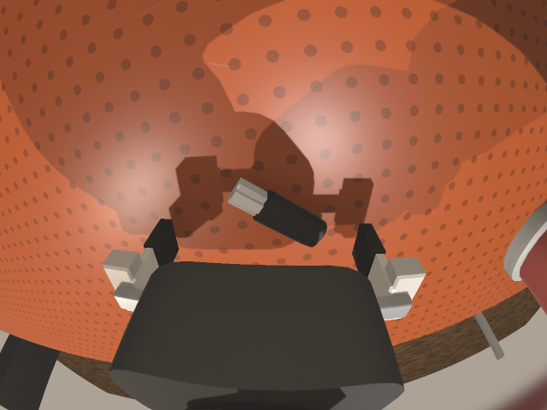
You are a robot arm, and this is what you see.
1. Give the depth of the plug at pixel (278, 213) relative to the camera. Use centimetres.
11.7 centimetres
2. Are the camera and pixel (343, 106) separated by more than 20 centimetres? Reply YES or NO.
NO
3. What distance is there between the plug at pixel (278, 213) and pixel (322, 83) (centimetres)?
6.2 centimetres
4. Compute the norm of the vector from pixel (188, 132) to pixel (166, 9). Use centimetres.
5.8 centimetres
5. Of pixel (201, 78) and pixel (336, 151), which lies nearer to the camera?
pixel (201, 78)
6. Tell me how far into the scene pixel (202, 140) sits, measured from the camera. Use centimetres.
11.0 centimetres
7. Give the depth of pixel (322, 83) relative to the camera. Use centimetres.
9.8 centimetres
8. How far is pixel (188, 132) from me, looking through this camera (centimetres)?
10.7 centimetres
